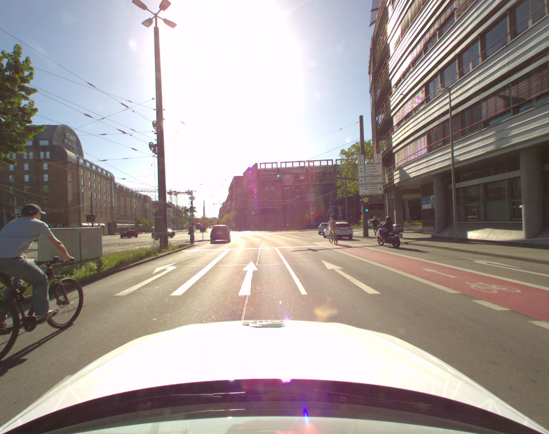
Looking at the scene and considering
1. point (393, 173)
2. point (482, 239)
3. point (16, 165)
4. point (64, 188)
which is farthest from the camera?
point (64, 188)

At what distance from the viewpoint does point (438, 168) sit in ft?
57.1

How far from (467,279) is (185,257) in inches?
405

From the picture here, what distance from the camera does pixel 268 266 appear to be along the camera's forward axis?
911cm

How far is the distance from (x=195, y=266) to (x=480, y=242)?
47.5 feet

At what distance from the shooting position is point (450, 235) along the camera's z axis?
666 inches

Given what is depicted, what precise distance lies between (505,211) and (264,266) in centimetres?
1353

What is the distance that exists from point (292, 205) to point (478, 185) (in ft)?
205

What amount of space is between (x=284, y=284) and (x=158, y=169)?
11.8 m

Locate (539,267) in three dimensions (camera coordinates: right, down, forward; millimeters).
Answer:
(7934, 1511, 8269)

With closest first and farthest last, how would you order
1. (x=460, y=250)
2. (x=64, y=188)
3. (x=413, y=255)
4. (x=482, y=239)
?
(x=413, y=255) < (x=460, y=250) < (x=482, y=239) < (x=64, y=188)

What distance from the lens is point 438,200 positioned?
18106mm

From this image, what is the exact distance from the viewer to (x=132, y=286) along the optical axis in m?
6.20

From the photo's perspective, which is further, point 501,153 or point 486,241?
point 486,241

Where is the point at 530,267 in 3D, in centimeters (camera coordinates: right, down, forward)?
(755, 150, 812)

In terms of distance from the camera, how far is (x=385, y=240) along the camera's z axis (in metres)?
15.2

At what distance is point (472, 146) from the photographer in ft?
47.3

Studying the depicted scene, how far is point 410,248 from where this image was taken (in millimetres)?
13927

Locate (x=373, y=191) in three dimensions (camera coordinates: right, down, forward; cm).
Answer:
(917, -234, 2498)

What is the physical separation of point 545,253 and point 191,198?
21.2 metres

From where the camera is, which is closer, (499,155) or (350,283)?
(350,283)

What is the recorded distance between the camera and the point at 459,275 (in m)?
7.15

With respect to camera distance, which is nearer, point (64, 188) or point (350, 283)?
point (350, 283)
